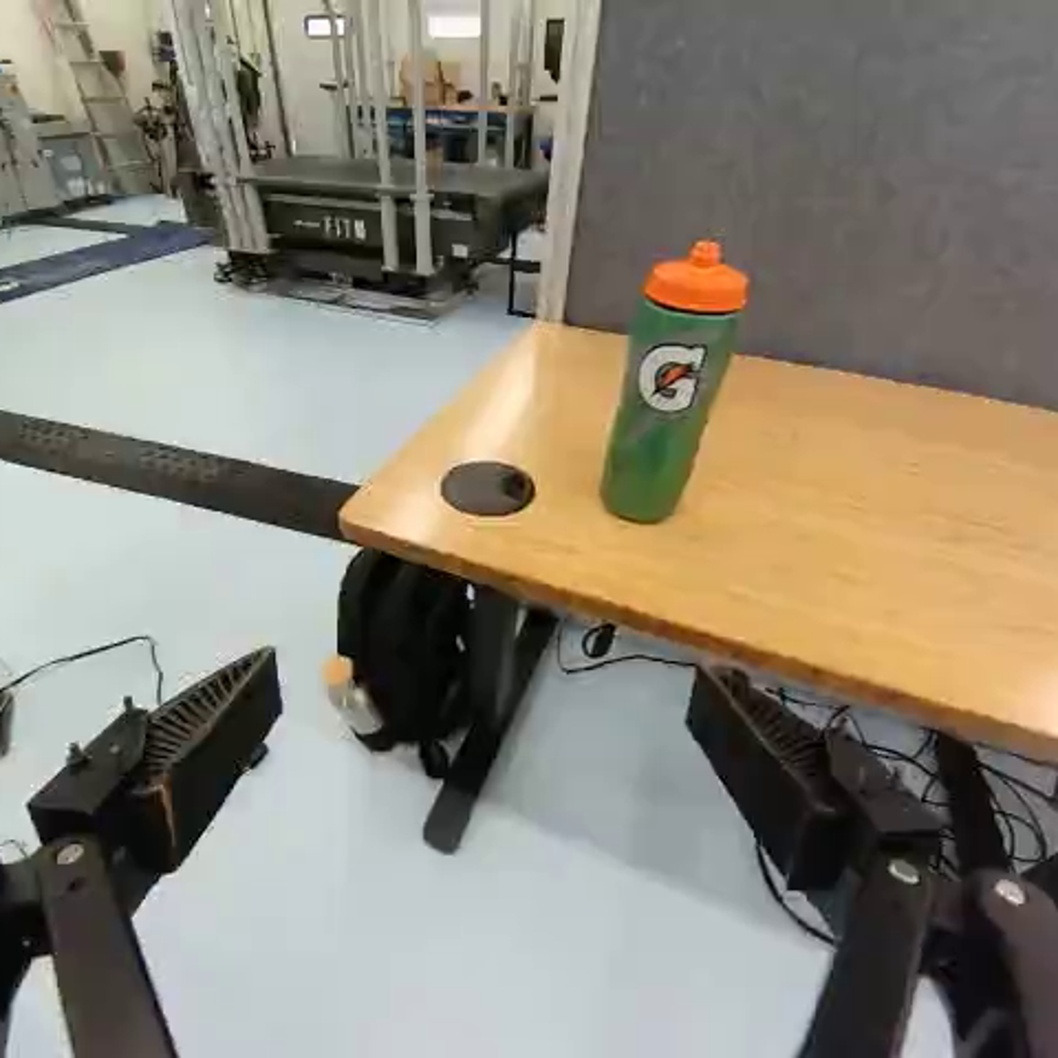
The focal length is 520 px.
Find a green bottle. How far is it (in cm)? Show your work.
Pixel: (686, 318)
Endpoints: (627, 370), (717, 392)
Span in the image = √((717 - 627)² + (392 - 370)²) = 93 px
Real span ≈ 7.0 cm
Depth = focal length · real span / span in the image = 520 · 7.0 / 93 = 39.1 cm
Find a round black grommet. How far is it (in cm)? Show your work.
Pixel: (490, 490)
Endpoints: (441, 488), (534, 488)
Span in the image = 534 - 441 = 93 px
Real span ≈ 9.3 cm
Depth = focal length · real span / span in the image = 520 · 9.3 / 93 = 52.0 cm
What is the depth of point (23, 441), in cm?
189.2
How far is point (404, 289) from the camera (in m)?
2.940
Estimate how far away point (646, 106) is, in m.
0.717
